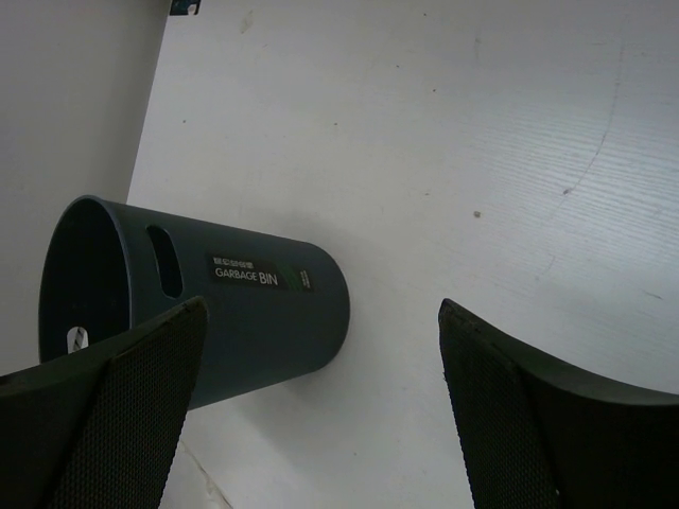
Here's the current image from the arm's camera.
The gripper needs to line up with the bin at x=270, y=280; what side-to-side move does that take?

6 cm left

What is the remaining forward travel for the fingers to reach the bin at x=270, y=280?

14 cm

